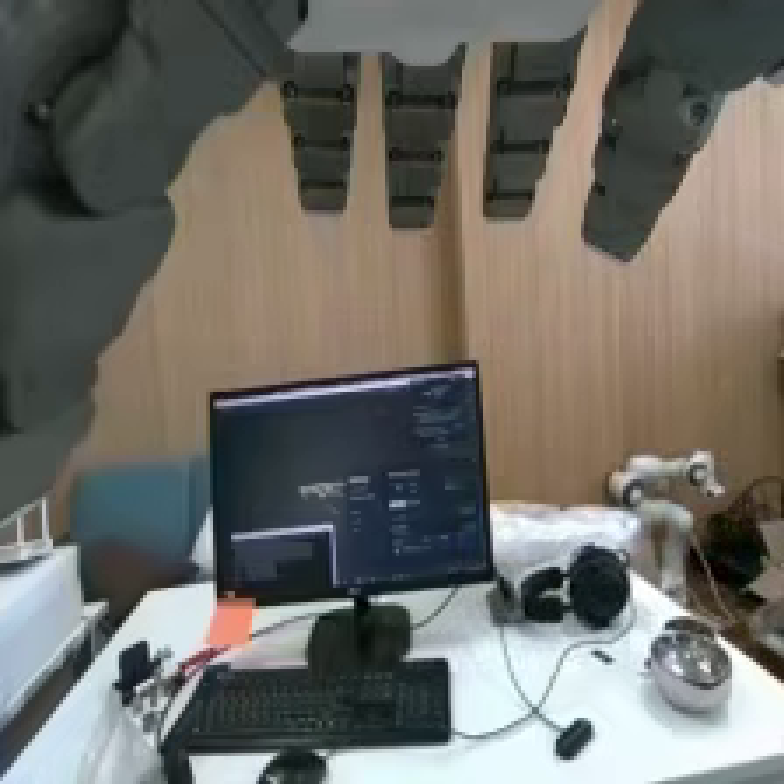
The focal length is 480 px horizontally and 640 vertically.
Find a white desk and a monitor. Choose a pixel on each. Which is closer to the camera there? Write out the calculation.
White desk: pixel (498, 754), depth ≈ 67.3 cm
Monitor: pixel (351, 481), depth ≈ 94.4 cm
Depths: 67.3 < 94.4
Closer: white desk
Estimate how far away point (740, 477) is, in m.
2.92
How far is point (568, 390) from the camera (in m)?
2.60
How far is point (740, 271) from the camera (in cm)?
285.6
